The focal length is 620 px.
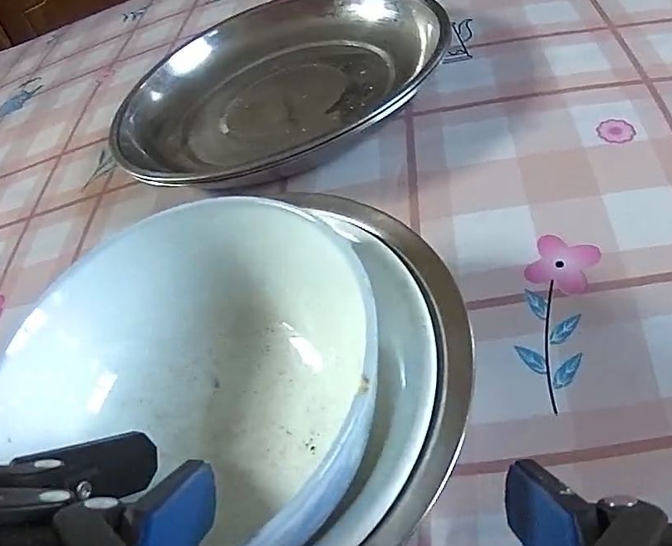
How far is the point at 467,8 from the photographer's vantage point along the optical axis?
0.399m

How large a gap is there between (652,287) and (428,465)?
13.3 centimetres

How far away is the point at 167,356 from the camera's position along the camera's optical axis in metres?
0.189

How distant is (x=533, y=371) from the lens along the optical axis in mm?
210

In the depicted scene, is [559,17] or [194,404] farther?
[559,17]

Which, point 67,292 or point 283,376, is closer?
point 283,376

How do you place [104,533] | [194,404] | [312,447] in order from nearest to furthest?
[104,533] < [312,447] < [194,404]

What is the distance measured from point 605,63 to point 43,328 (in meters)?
0.311

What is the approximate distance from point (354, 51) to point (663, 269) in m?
0.250

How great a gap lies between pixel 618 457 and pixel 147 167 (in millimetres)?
275

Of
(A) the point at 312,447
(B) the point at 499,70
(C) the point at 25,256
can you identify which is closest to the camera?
(A) the point at 312,447

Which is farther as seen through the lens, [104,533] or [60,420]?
[60,420]

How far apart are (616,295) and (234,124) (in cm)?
25.0

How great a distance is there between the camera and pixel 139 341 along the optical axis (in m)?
0.191

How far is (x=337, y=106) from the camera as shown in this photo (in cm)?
35.0

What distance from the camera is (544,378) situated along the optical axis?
20.6cm

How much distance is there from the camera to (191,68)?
41.3 centimetres

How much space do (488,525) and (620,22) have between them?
318 millimetres

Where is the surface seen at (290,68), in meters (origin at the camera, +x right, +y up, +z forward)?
(-0.031, 0.136, 0.396)

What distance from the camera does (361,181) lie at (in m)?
0.304

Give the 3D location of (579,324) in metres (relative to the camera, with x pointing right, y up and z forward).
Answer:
(0.090, -0.018, 0.216)

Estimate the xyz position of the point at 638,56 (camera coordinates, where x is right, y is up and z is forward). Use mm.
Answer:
(171, 128, 311)

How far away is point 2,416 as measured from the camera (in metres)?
0.176
